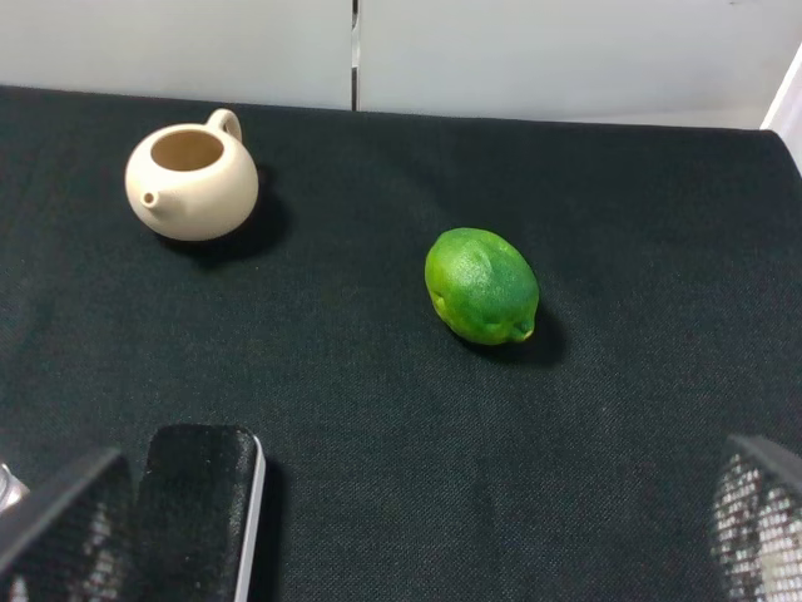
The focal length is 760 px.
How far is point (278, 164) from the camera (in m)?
0.588
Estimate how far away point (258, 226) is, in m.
0.542
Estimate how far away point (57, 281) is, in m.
0.495
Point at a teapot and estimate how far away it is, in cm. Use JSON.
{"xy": [192, 182], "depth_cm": 48.3}
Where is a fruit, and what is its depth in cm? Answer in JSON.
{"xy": [483, 284], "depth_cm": 44.7}
